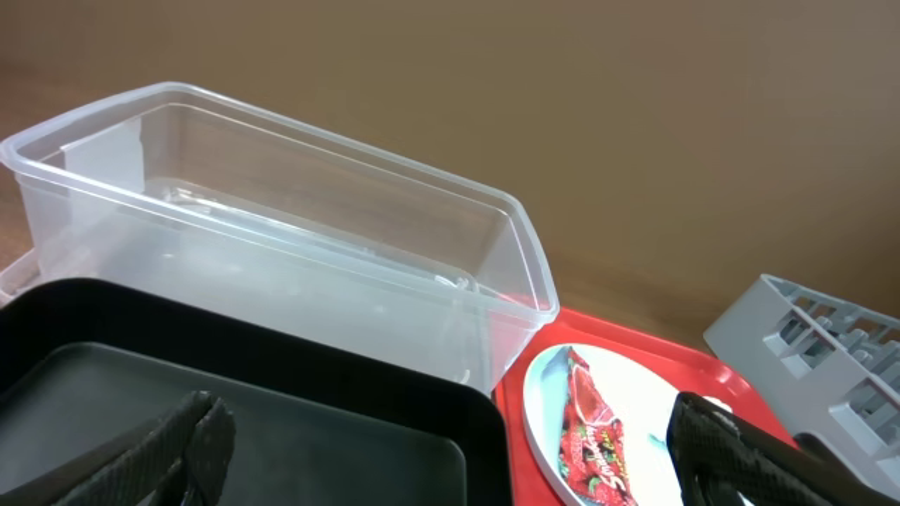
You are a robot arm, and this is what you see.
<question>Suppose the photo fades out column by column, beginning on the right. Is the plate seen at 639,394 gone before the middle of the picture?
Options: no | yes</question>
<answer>yes</answer>
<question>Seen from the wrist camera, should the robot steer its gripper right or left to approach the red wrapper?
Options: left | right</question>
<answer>right</answer>
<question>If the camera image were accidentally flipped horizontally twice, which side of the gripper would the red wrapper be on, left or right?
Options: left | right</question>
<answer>right</answer>
